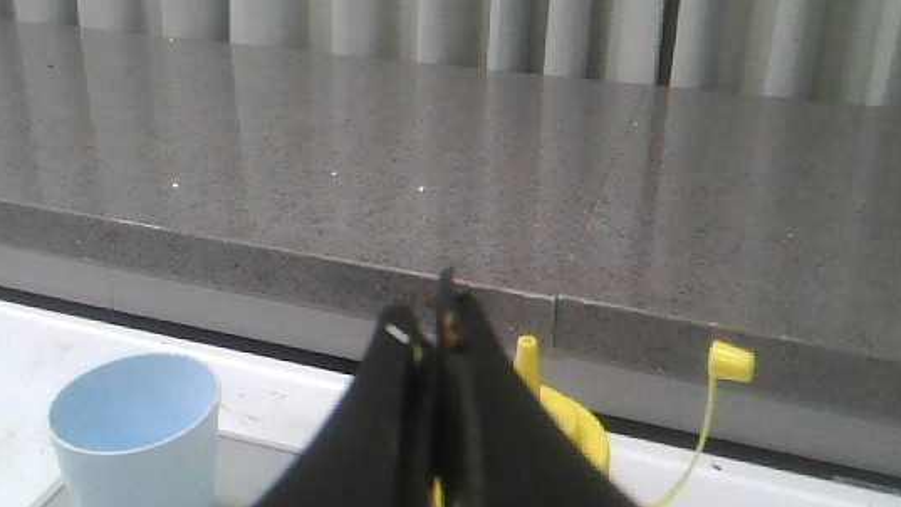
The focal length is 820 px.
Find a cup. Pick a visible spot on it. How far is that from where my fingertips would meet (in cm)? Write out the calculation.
Where the fingertips would meet: at (439, 366), depth ≈ 11.7 cm
Cup: at (133, 427), depth ≈ 40.7 cm
Ahead = object depth − fingertip depth = 40.7 − 11.7 = 29.0 cm
Right of the fingertips ≈ -14.2 cm
Down from the fingertips ≈ 10.8 cm
Distance = √(ahead² + right² + down²) = √(29.0² + (-14.2)² + 10.8²) = 34.0 cm
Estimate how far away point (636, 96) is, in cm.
103.1
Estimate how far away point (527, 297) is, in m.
0.54
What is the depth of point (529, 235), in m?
0.63
